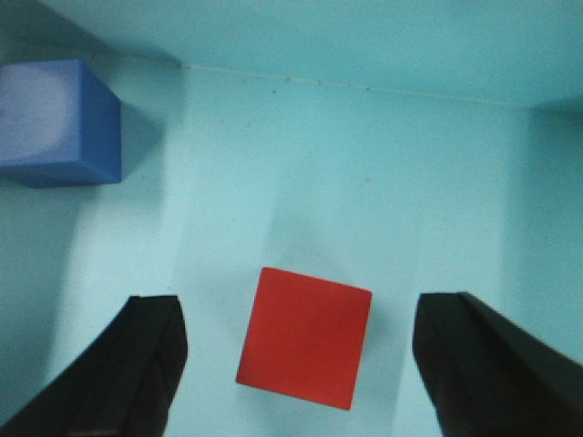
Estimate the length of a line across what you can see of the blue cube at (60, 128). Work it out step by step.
Real span ~ 4.9 cm
Endpoints: (60, 60), (60, 186)
Span in the image = 186 - 60 = 126 px
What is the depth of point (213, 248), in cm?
18.2
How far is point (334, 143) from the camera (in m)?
0.190
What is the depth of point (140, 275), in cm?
18.0
